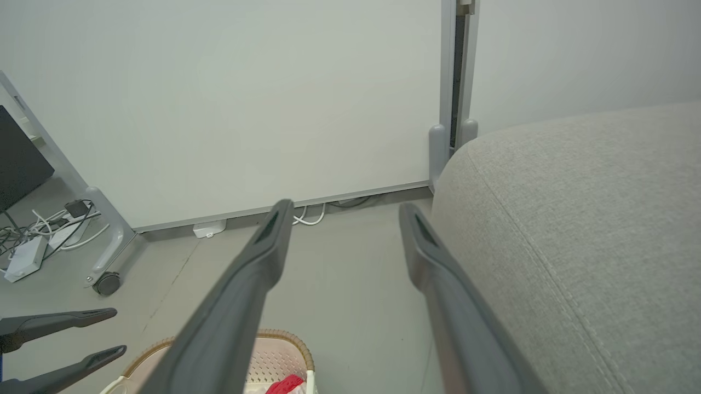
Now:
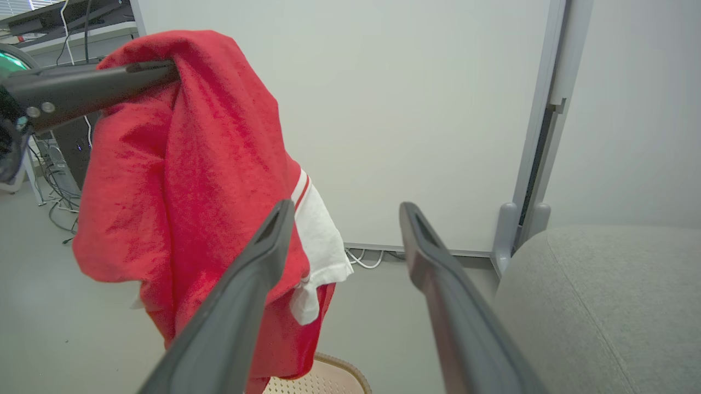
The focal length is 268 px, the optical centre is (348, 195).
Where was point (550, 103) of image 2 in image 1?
[460, 6]
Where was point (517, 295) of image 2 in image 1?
[445, 217]
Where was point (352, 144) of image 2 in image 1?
[253, 89]
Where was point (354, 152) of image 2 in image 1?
[258, 99]
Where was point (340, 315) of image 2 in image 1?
[287, 280]
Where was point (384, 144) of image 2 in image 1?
[290, 83]
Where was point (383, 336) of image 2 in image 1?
[332, 289]
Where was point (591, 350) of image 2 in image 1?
[517, 260]
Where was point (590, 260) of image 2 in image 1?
[511, 162]
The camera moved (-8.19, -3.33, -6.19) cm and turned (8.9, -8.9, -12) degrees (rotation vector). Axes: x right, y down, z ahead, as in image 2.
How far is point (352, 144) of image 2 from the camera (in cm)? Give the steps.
Same point in image 1: (253, 89)
Lens distortion: small
With the camera's turn undone = (253, 89) rotated by (-8.9, 8.9, 12) degrees = (319, 126)
Disparity in x = 319 − 352 = -33 px
Pixels from centre = 319 − 348 = -29 px
Depth = (focal length × move right − pixels from centre × move ahead) / disparity = (268 × (-8.19) − (-29) × (-6.19)) / (-33) = (-2194.92 − 179.51) / (-33) = -2374.43 / (-33) = 72.0 cm
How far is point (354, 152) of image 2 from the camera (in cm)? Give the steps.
Same point in image 1: (258, 99)
Lens distortion: small
With the camera's turn undone = (258, 99) rotated by (-8.9, 8.9, 12) degrees = (321, 135)
Disparity in x = 321 − 354 = -33 px
Pixels from centre = 321 − 348 = -27 px
Depth = (focal length × move right − pixels from centre × move ahead) / disparity = (268 × (-8.19) − (-27) × (-6.19)) / (-33) = (-2194.92 − 167.13) / (-33) = -2362.05 / (-33) = 71.6 cm
